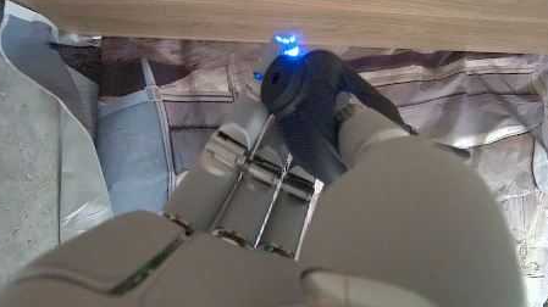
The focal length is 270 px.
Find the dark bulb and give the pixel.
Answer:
[311, 95]

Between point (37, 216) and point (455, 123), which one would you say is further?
point (455, 123)

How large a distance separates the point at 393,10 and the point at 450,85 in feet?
0.984

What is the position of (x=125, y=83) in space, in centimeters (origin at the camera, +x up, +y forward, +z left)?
(12.3, 58.3, 28.9)

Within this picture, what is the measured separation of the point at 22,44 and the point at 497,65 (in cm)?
95.4

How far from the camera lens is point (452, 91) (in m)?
0.622

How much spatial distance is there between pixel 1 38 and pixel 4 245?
28.6 centimetres

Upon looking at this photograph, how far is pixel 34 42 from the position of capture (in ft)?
1.744

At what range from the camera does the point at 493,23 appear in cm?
47.1

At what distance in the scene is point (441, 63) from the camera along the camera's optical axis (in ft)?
2.078

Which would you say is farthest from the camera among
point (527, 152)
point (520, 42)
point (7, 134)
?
point (527, 152)

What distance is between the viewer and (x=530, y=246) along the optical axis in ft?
2.137

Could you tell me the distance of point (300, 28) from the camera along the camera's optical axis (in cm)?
52.2

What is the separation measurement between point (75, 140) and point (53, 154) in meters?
0.044

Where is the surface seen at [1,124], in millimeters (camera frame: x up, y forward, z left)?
(36, 457, 407)

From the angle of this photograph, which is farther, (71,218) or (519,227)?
(519,227)

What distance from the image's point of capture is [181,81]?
0.607 meters

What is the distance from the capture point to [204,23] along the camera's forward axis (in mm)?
515
